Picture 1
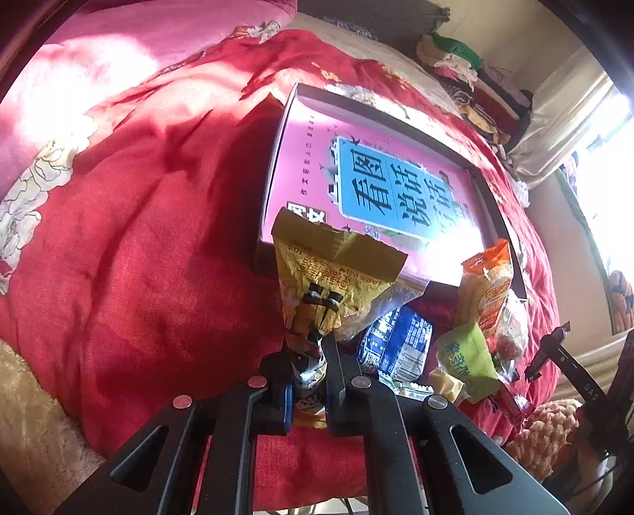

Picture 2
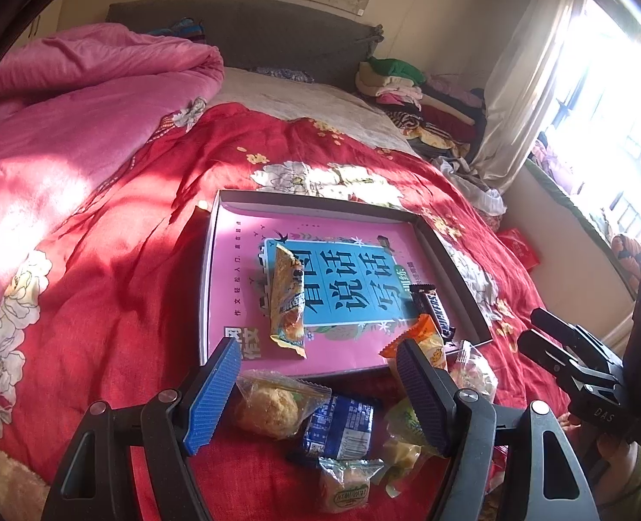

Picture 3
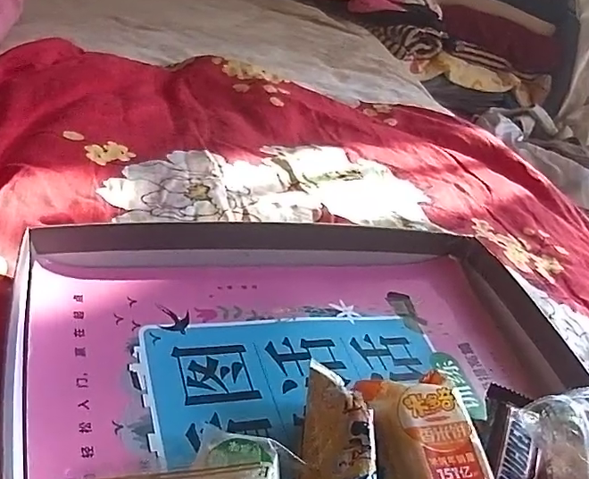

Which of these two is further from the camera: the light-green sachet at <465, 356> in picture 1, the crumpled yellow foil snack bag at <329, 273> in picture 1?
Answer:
The light-green sachet.
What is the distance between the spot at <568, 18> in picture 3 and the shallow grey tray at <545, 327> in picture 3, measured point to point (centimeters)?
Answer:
Approx. 183.6cm.
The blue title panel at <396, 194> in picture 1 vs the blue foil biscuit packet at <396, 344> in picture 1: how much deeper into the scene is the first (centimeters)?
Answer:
Approx. 8.3cm.
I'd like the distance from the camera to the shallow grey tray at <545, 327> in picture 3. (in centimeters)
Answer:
Approx. 32.4cm.
